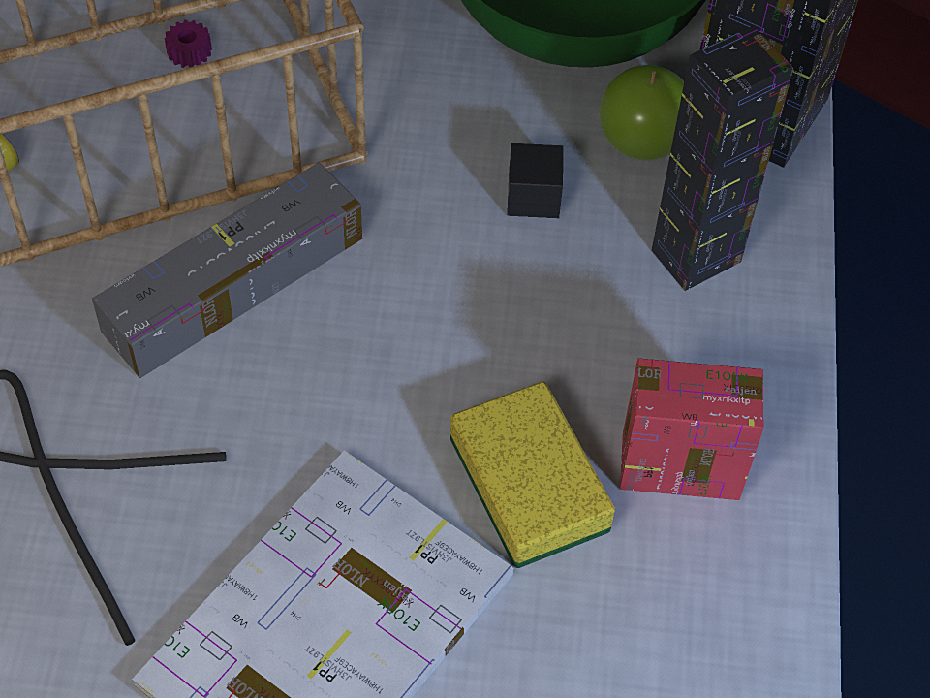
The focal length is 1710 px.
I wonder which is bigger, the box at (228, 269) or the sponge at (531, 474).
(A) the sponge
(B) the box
B

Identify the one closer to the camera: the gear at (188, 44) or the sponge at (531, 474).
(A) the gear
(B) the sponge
B

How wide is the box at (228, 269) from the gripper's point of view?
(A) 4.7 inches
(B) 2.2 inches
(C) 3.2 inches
B

